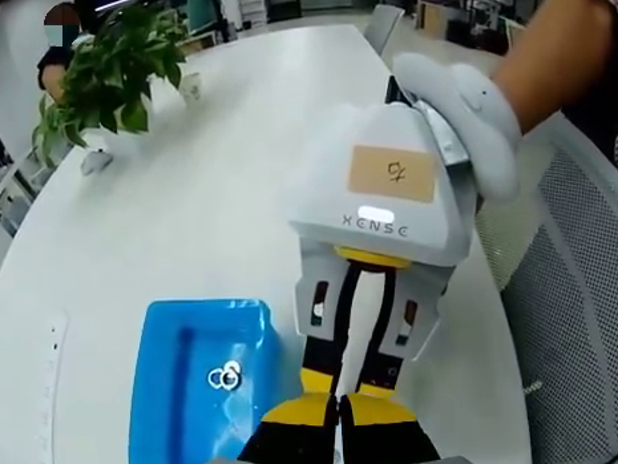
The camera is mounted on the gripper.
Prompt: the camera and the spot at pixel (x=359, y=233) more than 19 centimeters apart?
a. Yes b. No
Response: b. No

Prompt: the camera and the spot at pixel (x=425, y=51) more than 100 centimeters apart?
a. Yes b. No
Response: a. Yes

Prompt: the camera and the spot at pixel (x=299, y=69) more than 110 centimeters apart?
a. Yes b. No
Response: b. No

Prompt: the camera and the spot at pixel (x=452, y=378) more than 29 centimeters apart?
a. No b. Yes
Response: a. No

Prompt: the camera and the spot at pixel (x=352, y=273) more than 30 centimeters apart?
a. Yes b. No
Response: b. No

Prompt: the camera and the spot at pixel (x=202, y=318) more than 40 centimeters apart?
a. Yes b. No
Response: b. No

